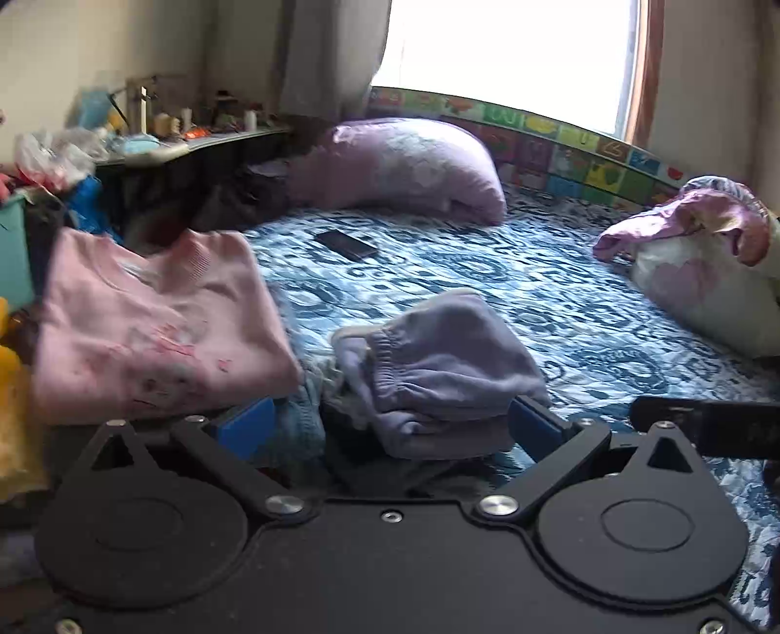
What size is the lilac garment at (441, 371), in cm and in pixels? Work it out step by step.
Actual size ≈ 16.2 cm
Edges: (418, 305), (471, 457)
Size in the image = √((471 − 418)² + (457 − 305)²) = 161 px
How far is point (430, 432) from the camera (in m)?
0.300
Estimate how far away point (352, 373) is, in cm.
33.6
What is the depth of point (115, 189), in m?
0.900
